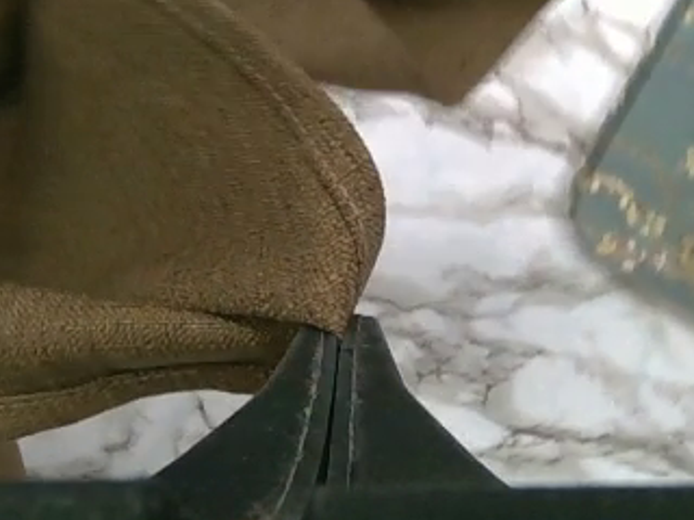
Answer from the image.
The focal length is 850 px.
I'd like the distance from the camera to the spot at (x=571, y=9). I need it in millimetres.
Close to 613 millimetres.
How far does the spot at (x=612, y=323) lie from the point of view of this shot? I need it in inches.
Its depth is about 20.8 inches.
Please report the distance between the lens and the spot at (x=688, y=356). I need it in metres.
Roughly 0.522 metres from the viewpoint.
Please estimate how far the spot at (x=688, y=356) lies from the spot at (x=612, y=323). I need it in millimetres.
50 millimetres
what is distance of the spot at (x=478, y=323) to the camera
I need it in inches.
Approximately 20.7 inches.
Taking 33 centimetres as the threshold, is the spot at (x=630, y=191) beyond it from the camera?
Yes
